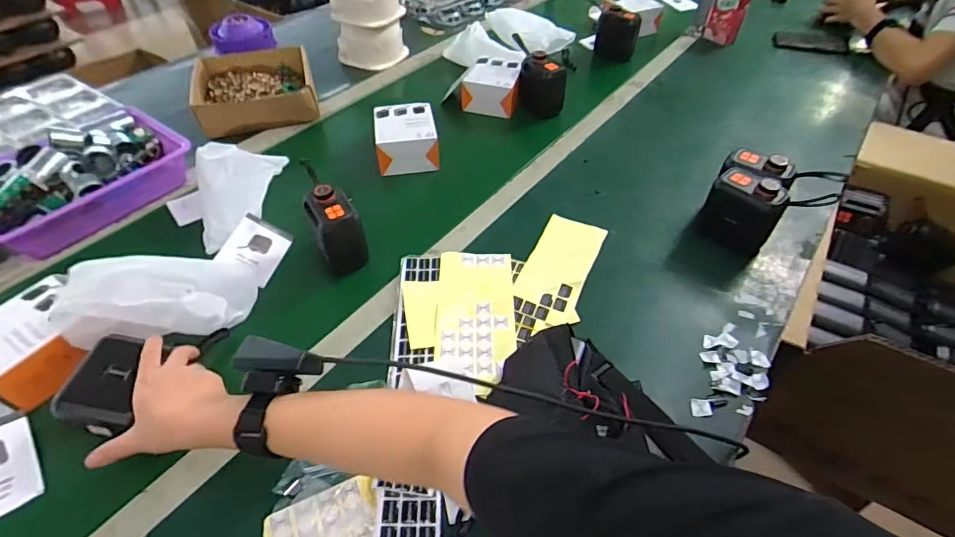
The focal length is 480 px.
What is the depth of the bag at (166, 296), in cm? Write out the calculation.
Edges: (50, 311), (258, 285)
Physical size ≈ 24.8 cm
Size in the image = sqrt((258 - 50)^2 + (311 - 285)^2) = 210 px
Distance = focal length * physical size / size in the image = 480 * 24.8 / 210 = 56.7 cm
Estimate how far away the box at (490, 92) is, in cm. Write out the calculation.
Edges: (459, 88), (518, 88)
Physical size ≈ 11.5 cm
Size in the image = 518 - 459 = 59 px
Distance = focal length * physical size / size in the image = 480 * 11.5 / 59 = 93.6 cm
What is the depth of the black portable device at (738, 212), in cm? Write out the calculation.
Edges: (765, 176), (729, 249)
Physical size ≈ 10.9 cm
Size in the image = sqrt((765 - 729)^2 + (249 - 176)^2) = 81 px
Distance = focal length * physical size / size in the image = 480 * 10.9 / 81 = 64.6 cm
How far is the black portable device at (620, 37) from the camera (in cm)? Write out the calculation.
Edges: (620, 6), (605, 60)
Physical size ≈ 12.5 cm
Size in the image = sqrt((620 - 605)^2 + (60 - 6)^2) = 56 px
Distance = focal length * physical size / size in the image = 480 * 12.5 / 56 = 107.1 cm
